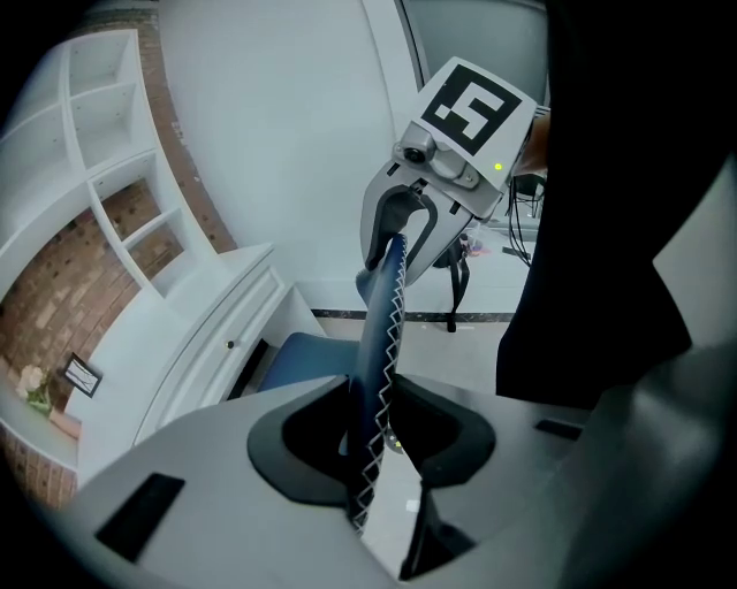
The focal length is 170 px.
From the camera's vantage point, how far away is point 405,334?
3.416ft

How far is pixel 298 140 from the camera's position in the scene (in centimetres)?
52.0

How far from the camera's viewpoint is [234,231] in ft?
2.995

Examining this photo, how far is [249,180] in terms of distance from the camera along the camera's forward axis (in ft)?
2.181

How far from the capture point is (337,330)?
116.2cm

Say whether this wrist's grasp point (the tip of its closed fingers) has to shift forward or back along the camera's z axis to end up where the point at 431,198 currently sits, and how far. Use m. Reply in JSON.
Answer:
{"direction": "forward", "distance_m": 0.022}

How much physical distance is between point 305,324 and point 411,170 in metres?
0.778

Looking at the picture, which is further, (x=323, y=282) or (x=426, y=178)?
(x=323, y=282)

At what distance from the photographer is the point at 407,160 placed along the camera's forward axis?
11.9 cm

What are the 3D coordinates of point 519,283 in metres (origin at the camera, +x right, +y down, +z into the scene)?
(0.789, -0.042, 0.723)

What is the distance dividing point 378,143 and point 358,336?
1015 millimetres

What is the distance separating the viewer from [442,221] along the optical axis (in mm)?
134

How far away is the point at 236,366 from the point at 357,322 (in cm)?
85.1

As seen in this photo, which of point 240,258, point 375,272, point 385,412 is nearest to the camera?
point 385,412

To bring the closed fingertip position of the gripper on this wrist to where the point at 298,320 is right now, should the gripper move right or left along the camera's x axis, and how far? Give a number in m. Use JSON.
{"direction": "left", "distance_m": 0.321}

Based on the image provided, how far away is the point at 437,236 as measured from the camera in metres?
0.140

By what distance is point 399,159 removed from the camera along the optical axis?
0.129 meters

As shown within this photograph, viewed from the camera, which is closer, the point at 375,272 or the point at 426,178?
the point at 426,178

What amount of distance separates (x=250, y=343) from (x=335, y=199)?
2.035ft

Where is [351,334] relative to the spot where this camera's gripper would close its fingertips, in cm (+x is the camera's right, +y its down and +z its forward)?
(-10.5, 22.8, 101.6)

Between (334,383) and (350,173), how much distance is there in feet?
2.319

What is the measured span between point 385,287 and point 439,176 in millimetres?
99

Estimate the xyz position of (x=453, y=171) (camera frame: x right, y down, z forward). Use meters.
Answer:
(0.063, -0.088, 0.104)

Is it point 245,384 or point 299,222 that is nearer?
point 299,222

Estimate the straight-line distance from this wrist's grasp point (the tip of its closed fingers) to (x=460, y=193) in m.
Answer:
0.146

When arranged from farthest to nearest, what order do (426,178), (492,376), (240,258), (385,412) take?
(492,376) > (240,258) > (426,178) > (385,412)

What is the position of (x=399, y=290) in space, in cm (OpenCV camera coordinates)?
(2.5, -0.1, 13.1)
